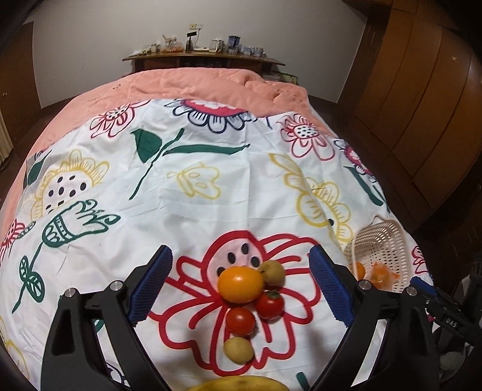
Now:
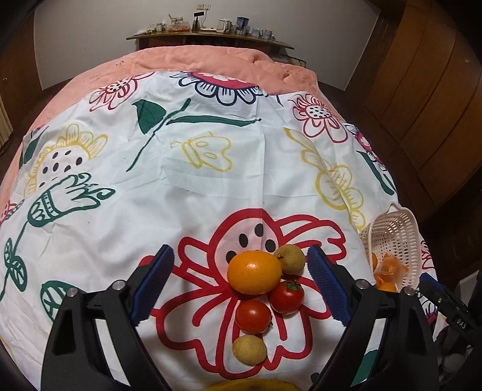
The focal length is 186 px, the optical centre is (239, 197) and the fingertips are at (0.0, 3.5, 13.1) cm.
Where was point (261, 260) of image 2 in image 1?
[246, 273]
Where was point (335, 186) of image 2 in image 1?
[317, 205]
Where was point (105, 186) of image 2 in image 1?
[111, 213]
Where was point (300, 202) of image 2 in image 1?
[281, 223]
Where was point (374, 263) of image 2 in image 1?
[361, 273]
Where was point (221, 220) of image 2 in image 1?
[212, 241]
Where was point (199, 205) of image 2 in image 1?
[193, 229]
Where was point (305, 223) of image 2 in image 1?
[286, 241]
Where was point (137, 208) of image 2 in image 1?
[141, 232]
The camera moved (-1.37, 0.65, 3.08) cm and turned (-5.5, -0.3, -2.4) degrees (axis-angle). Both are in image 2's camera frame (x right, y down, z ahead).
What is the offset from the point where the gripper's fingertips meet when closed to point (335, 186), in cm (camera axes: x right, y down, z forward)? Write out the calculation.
In image 1: (317, 205)
Lens distortion: too large to triangulate
Estimated depth ≈ 23.2 cm
Right of the camera ≈ 13.2 cm
Down from the camera ≈ -1.5 cm
Offset = (right, down, depth) − fingertips = (13.2, -1.5, 23.2) − (0.0, 3.5, 13.1) = (13.2, -5.0, 10.1) cm
Between the fingers? no
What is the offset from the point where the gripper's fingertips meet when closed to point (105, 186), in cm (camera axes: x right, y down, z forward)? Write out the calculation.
In image 1: (111, 213)
Lens distortion: too large to triangulate
Estimated depth ≈ 18.0 cm
Right of the camera ≈ -16.0 cm
Down from the camera ≈ -1.3 cm
Offset = (right, down, depth) − fingertips = (-16.0, -1.3, 18.0) − (0.0, 3.5, 13.1) = (-16.0, -4.8, 4.9) cm
Between the fingers? no
